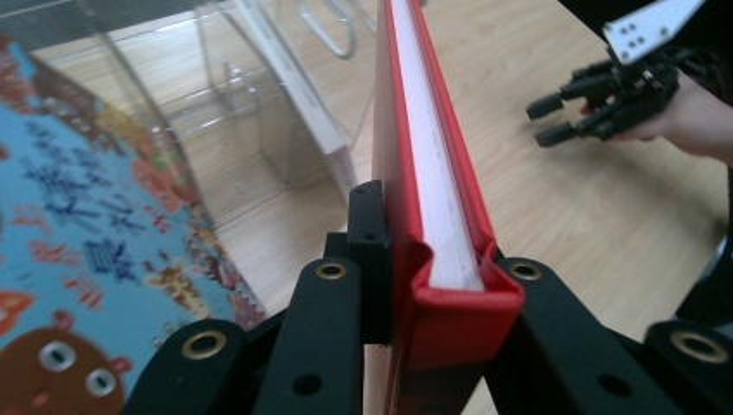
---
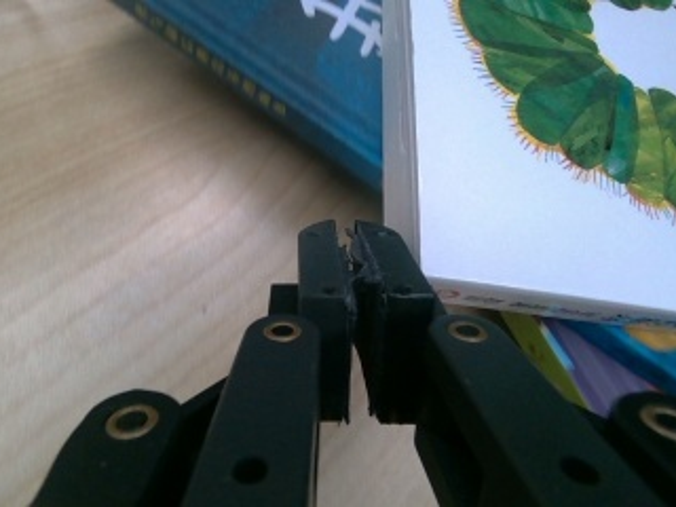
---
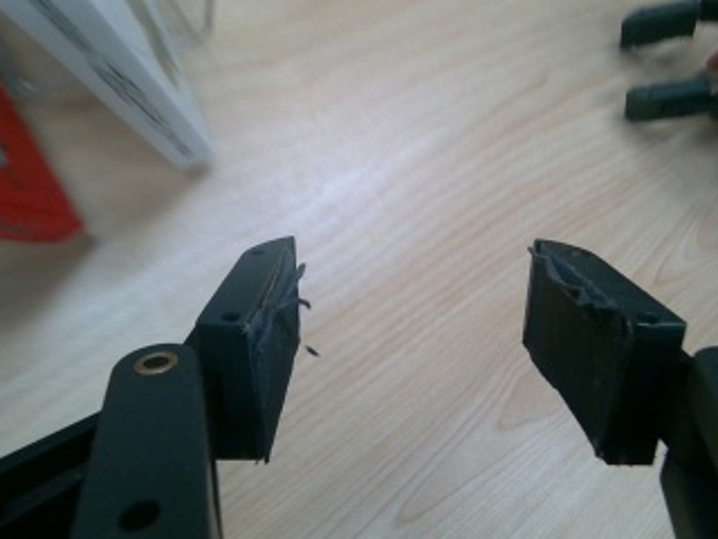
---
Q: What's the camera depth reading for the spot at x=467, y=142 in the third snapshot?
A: 24.8 cm or so.
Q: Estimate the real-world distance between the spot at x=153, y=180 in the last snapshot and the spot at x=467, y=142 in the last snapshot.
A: Estimated: 15.0 cm.
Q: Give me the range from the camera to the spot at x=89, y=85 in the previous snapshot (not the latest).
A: Estimated at 12.9 cm.
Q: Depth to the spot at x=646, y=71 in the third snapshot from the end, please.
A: Estimated at 36.8 cm.
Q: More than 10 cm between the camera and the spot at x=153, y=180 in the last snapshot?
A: Yes.
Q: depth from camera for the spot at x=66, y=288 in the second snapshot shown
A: 10.9 cm or so.
